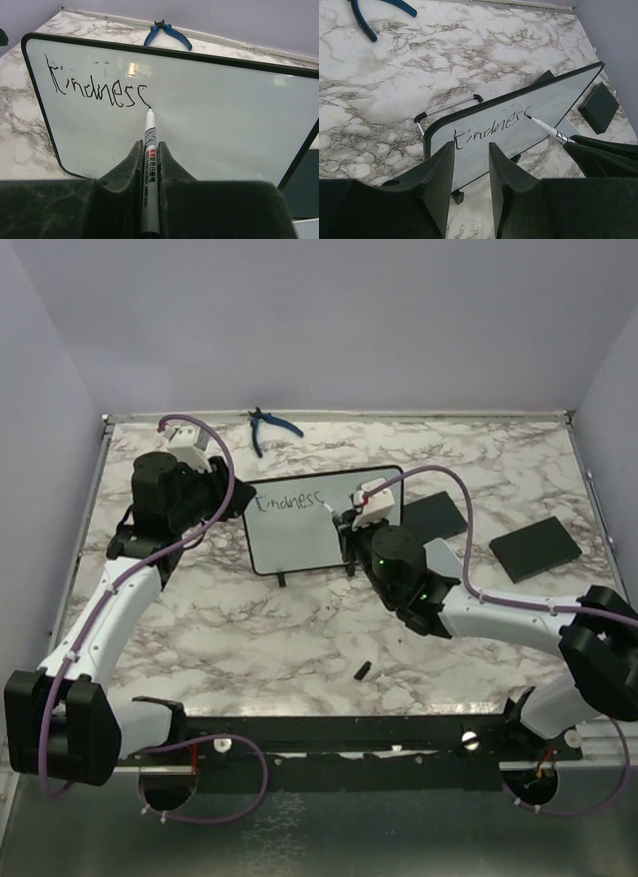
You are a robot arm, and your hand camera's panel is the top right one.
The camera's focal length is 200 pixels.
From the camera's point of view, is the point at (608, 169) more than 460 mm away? No.
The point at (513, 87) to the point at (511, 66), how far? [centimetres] 6.0 cm.
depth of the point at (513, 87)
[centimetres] 49.2 cm.
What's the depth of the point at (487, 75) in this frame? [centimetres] 46.8 cm.
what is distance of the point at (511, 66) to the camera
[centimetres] 51.2 cm.
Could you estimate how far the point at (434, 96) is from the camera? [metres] 0.390 m.
